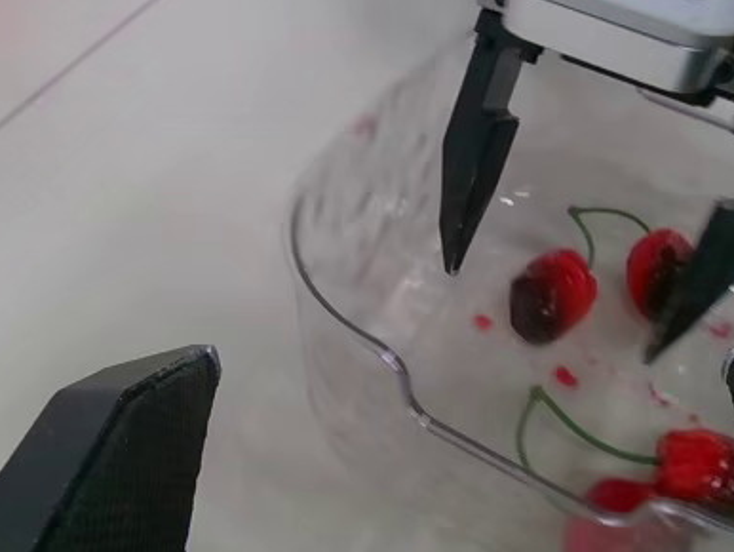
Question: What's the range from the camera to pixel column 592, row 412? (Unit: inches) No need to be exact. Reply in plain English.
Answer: Looks like 9in.

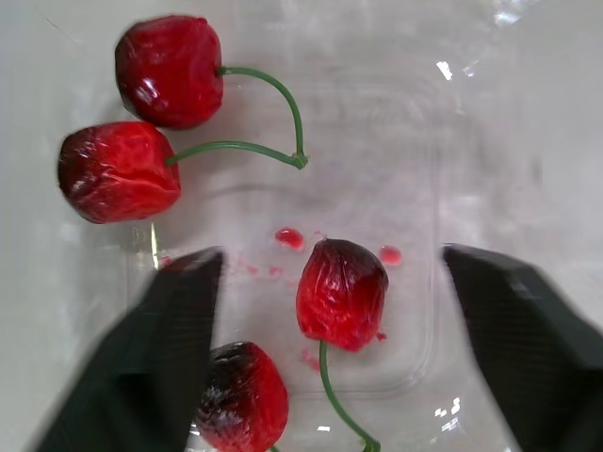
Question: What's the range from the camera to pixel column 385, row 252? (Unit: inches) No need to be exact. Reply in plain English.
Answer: Looks like 5in.

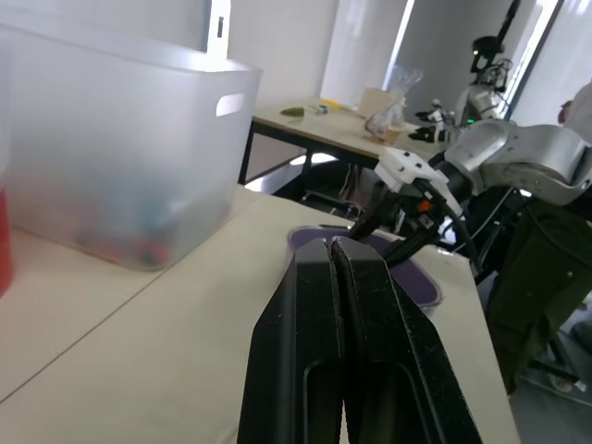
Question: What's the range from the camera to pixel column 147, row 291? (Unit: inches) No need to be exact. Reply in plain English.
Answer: Looks like 15in.

